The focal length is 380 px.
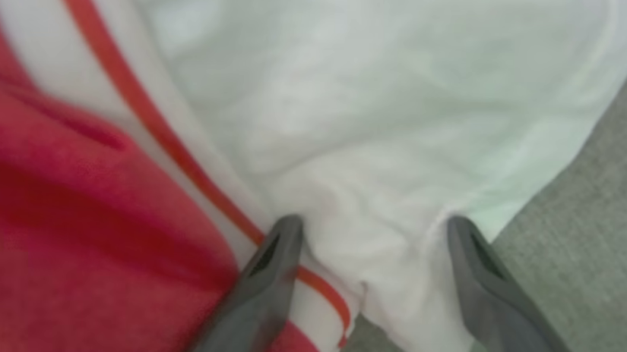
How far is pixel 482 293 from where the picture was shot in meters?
0.072

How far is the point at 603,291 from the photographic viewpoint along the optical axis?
8.4 cm

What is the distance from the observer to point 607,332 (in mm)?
85

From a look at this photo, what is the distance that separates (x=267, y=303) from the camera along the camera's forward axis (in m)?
0.079

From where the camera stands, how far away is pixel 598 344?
3.37 inches

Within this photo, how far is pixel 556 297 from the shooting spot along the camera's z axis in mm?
85

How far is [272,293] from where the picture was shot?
0.081 m

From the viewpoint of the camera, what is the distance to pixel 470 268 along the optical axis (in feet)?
0.252
